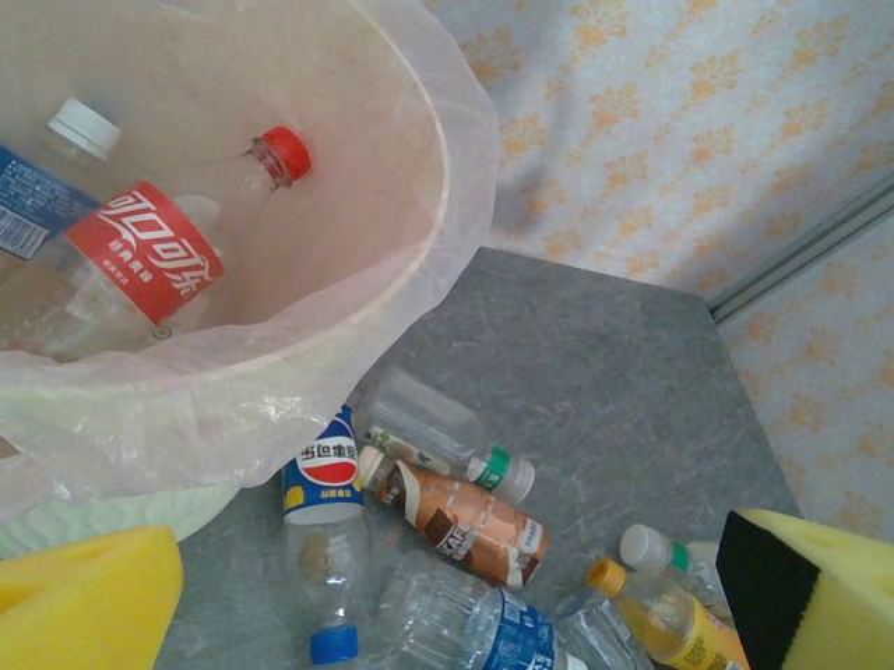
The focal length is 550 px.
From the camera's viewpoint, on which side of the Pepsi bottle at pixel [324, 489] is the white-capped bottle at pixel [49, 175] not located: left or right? Right
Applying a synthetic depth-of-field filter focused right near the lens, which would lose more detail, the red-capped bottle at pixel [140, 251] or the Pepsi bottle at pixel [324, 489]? The Pepsi bottle
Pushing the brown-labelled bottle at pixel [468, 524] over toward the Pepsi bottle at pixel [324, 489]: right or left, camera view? Left
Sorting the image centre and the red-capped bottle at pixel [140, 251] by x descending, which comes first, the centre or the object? The centre
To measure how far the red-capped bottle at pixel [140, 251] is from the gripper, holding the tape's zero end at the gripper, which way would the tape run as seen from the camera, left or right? Left
